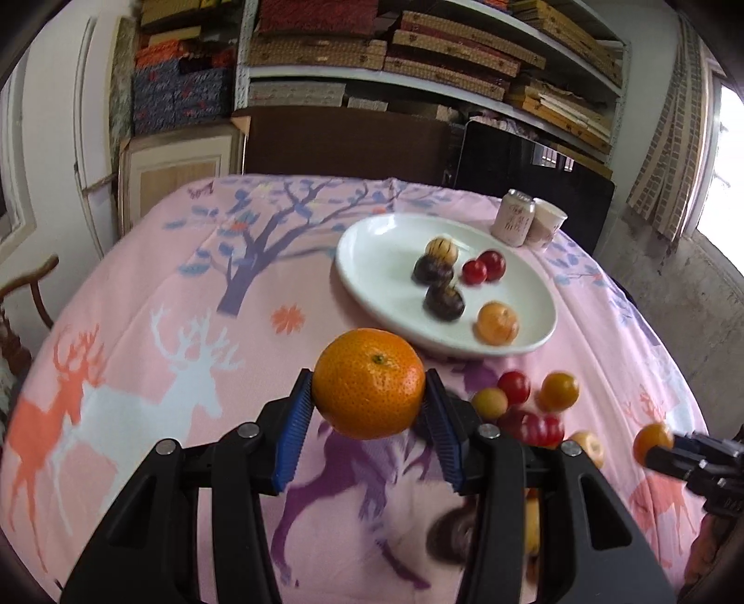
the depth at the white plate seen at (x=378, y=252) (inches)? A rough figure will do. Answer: 13in
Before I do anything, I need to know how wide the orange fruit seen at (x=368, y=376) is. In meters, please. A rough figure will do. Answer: 0.04m
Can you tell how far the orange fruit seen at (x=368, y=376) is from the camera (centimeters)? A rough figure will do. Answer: 10cm
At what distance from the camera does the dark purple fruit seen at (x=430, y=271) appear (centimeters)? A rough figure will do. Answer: 30cm
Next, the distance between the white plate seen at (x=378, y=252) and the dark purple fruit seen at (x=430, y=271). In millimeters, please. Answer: 72mm
